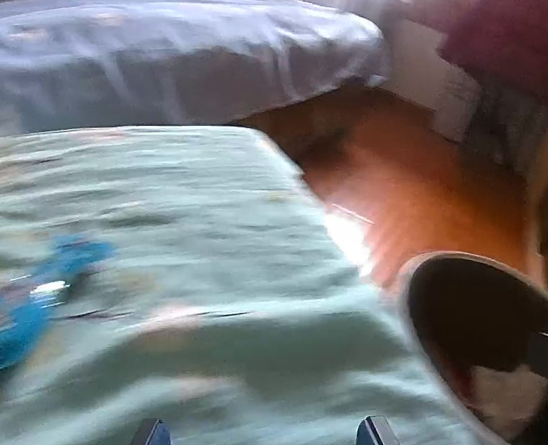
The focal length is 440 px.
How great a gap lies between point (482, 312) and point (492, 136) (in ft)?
6.769

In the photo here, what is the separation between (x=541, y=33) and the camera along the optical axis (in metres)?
1.539

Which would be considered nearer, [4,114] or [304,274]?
[304,274]

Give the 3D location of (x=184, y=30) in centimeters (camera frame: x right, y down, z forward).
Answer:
(-14.7, -33.5, 69.3)

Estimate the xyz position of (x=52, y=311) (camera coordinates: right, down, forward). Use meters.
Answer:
(-0.100, 0.036, 0.178)

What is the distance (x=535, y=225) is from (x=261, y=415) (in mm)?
1494

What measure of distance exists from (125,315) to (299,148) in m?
1.226

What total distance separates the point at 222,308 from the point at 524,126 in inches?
89.51

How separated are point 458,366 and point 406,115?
2.150 meters

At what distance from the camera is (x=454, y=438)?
0.160m

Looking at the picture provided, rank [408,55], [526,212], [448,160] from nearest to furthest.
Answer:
[526,212] → [448,160] → [408,55]

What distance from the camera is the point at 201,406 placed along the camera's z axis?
0.156 m

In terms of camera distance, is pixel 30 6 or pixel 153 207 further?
pixel 30 6

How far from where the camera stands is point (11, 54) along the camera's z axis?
437mm

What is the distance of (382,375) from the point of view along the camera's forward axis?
184mm

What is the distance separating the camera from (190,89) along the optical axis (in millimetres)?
718

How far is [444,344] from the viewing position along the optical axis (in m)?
0.359

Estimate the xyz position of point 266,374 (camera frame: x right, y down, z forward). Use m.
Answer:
(-0.003, 0.063, 0.175)

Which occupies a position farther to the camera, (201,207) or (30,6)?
(30,6)

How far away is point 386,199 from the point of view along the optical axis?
1.402m

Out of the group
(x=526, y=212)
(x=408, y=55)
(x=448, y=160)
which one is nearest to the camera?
(x=526, y=212)

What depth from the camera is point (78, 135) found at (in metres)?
0.328

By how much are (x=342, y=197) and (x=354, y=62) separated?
1.546 feet
